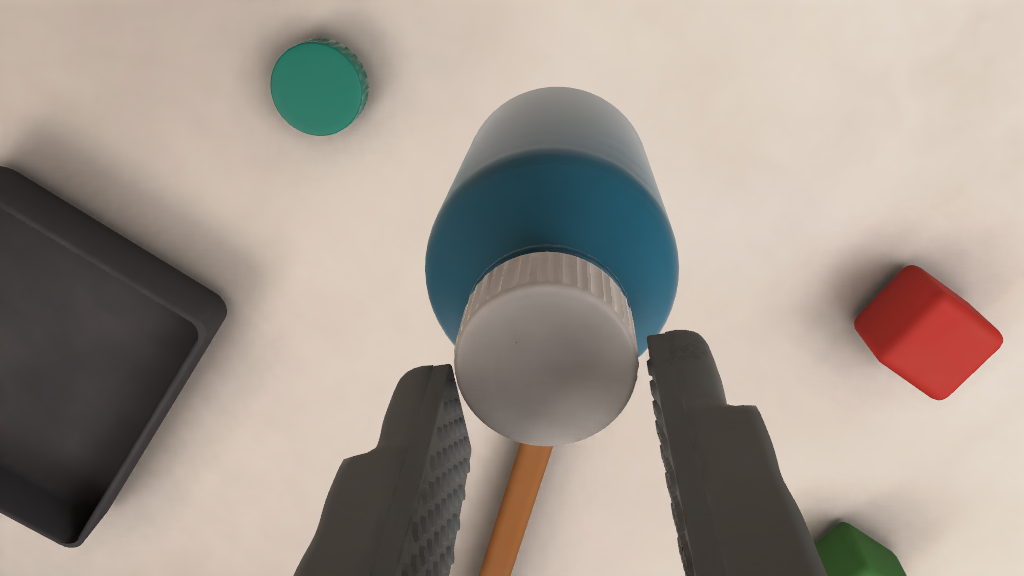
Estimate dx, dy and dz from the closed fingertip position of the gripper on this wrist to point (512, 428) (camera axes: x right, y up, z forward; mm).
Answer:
(-8, -5, -12)

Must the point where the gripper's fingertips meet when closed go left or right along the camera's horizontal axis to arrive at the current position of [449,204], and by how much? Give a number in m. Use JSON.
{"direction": "left", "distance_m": 0.022}

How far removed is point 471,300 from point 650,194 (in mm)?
49

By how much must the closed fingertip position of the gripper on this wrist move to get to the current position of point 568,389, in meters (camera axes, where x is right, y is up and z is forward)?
(0.001, 0.003, -0.016)

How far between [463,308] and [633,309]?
0.035 metres

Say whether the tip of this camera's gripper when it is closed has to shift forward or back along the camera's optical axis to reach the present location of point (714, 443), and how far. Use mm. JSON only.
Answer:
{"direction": "back", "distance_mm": 44}

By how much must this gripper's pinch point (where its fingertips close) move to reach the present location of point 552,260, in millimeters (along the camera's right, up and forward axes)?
(-1, 25, -12)

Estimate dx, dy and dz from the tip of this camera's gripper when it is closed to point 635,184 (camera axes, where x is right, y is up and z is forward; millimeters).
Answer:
(17, 42, 14)

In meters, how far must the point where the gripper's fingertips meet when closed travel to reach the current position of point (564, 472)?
0.350

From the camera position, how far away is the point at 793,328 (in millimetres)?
458

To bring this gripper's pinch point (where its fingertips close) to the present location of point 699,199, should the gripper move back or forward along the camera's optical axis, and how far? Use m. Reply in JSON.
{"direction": "forward", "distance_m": 0.270}

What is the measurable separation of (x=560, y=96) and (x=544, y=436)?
116 millimetres

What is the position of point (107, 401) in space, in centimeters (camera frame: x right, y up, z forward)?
(-23.3, -6.5, 49.3)

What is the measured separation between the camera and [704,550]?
0.101 m

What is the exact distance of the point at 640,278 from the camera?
17.2 cm

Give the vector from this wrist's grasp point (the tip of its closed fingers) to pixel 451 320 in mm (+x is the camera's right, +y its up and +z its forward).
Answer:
(-21, 13, 19)

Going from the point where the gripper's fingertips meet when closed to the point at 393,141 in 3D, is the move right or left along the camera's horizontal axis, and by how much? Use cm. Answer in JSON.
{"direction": "left", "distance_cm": 6.8}

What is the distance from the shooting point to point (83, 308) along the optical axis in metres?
0.471

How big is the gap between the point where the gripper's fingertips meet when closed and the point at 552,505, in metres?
0.364

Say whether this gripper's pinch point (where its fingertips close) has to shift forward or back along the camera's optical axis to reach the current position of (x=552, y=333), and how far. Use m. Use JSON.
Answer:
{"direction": "back", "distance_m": 0.019}
